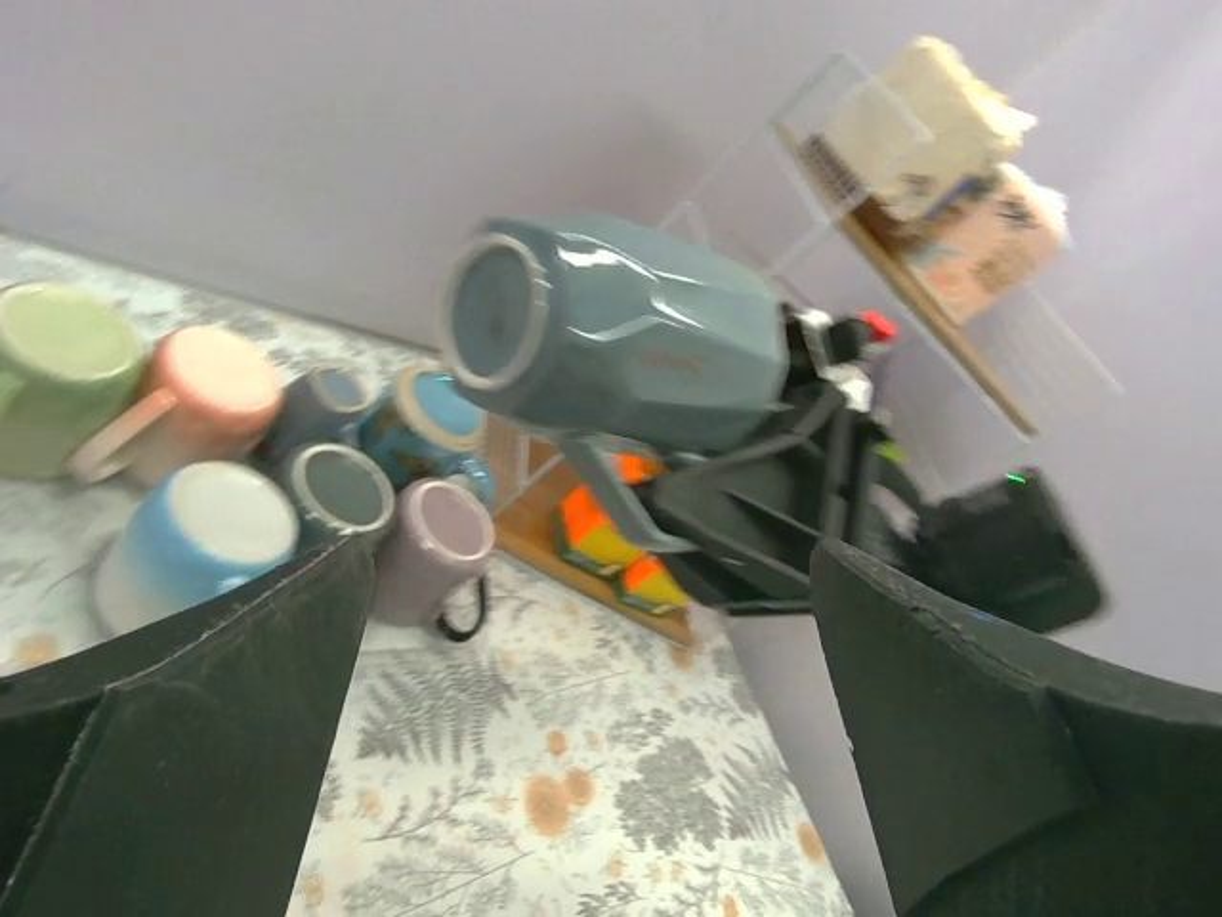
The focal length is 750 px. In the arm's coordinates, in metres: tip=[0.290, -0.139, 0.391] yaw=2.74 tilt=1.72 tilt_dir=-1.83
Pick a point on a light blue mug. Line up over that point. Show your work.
Light blue mug: at (214, 526)
Where the gripper would land: below the picture
Gap right in the picture ~ -0.035 m
Gap up in the picture ~ 0.192 m
Picture right, in the arm's axes = (cos(yaw), sin(yaw)) = (cos(2.74), sin(2.74)) = (-0.920, 0.391)
Picture up, in the arm's axes = (-sin(yaw), cos(yaw)) = (-0.391, -0.920)
Move = gap right * picture right + gap up * picture up = -0.035 * (-0.920, 0.391) + 0.192 * (-0.391, -0.920) = (-0.043, -0.190) m
Goal = tip + move = (0.290, -0.139) + (-0.043, -0.190) = (0.247, -0.329) m
Distance to move = sqrt((-0.043)**2 + (-0.190)**2) = 0.195 m
Already lined up (within 0.02 m)? 0.195 >= 0.02, so no
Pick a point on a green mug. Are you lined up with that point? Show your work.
Green mug: at (69, 352)
Where the gripper would land: below the picture
Gap right in the picture ~ -0.146 m
Gap up in the picture ~ 0.255 m
Picture right, in the arm's axes = (cos(yaw), sin(yaw)) = (cos(2.74), sin(2.74)) = (-0.920, 0.391)
Picture up, in the arm's axes = (-sin(yaw), cos(yaw)) = (-0.391, -0.920)
Move = gap right * picture right + gap up * picture up = -0.146 * (-0.920, 0.391) + 0.255 * (-0.391, -0.920) = (0.035, -0.292) m
Goal = tip + move = (0.290, -0.139) + (0.035, -0.292) = (0.325, -0.431) m
Distance to move = sqrt(0.035**2 + (-0.292)**2) = 0.294 m
Lined up (within 0.02 m)? 0.294 >= 0.02, so no
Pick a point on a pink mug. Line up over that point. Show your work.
Pink mug: at (210, 400)
Where the gripper would land: below the picture
Gap right in the picture ~ -0.073 m
Gap up in the picture ~ 0.280 m
Picture right, in the arm's axes = (cos(yaw), sin(yaw)) = (cos(2.74), sin(2.74)) = (-0.920, 0.391)
Picture up, in the arm's axes = (-sin(yaw), cos(yaw)) = (-0.391, -0.920)
Move = gap right * picture right + gap up * picture up = -0.073 * (-0.920, 0.391) + 0.280 * (-0.391, -0.920) = (-0.042, -0.286) m
Goal = tip + move = (0.290, -0.139) + (-0.042, -0.286) = (0.248, -0.425) m
Distance to move = sqrt((-0.042)**2 + (-0.286)**2) = 0.289 m
Already lined up (within 0.02 m)? 0.289 >= 0.02, so no
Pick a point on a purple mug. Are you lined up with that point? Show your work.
Purple mug: at (440, 545)
Where the gripper would land: below the picture
Gap right in the picture ~ 0.104 m
Gap up in the picture ~ 0.278 m
Picture right, in the arm's axes = (cos(yaw), sin(yaw)) = (cos(2.74), sin(2.74)) = (-0.920, 0.391)
Picture up, in the arm's axes = (-sin(yaw), cos(yaw)) = (-0.391, -0.920)
Move = gap right * picture right + gap up * picture up = 0.104 * (-0.920, 0.391) + 0.278 * (-0.391, -0.920) = (-0.204, -0.215) m
Goal = tip + move = (0.290, -0.139) + (-0.204, -0.215) = (0.086, -0.354) m
Distance to move = sqrt((-0.204)**2 + (-0.215)**2) = 0.296 m
Lined up (within 0.02 m)? 0.296 >= 0.02, so no
